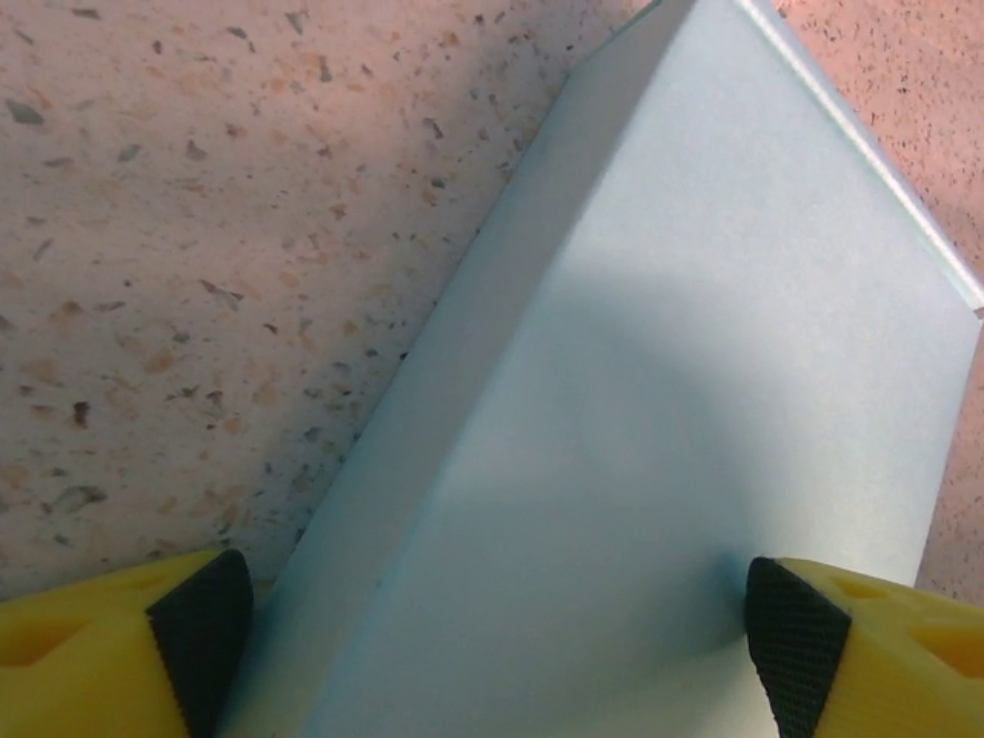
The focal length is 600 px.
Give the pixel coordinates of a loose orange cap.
No loose orange cap visible
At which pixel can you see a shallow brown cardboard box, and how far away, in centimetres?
No shallow brown cardboard box in view
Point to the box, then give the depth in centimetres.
(615, 462), 8.4cm
